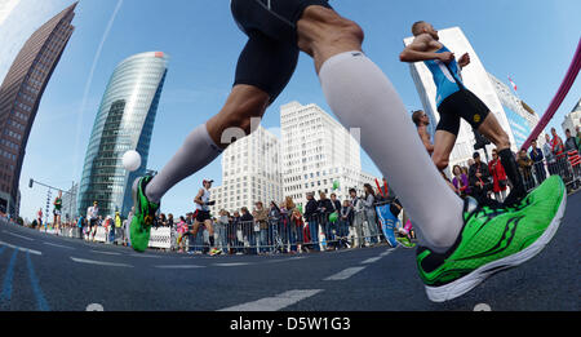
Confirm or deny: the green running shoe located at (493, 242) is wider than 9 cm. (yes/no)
Yes
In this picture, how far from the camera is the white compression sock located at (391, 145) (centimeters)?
~60 cm
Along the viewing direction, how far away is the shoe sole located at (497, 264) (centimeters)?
~58 cm
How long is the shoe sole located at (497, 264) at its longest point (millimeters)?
~267 mm
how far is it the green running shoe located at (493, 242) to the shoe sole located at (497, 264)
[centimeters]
~4 cm
